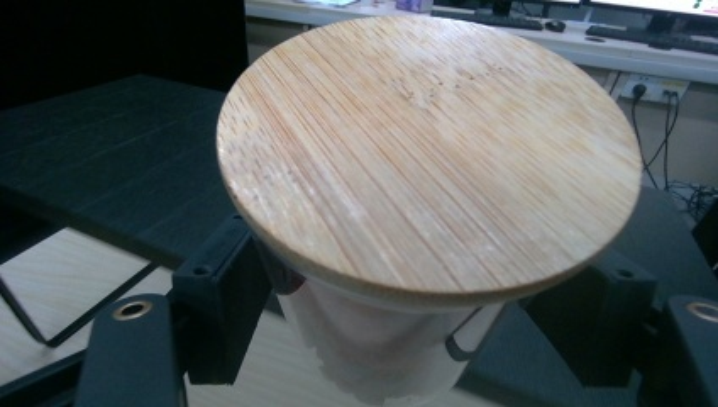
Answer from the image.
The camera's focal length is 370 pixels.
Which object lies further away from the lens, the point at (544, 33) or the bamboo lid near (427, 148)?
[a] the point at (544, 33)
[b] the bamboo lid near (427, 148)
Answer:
a
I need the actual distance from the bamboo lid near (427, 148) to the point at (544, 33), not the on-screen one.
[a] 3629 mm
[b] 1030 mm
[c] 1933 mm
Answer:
c
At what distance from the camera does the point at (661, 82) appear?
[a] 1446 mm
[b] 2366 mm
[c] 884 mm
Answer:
a
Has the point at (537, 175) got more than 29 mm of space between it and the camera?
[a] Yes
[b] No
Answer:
a
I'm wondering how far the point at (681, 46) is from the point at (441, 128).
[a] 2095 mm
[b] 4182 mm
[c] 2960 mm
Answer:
a
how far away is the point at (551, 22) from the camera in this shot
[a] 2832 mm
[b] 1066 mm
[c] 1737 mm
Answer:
c
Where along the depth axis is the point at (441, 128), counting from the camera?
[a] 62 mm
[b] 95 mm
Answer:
a
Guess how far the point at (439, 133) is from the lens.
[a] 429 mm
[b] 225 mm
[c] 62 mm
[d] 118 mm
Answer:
c
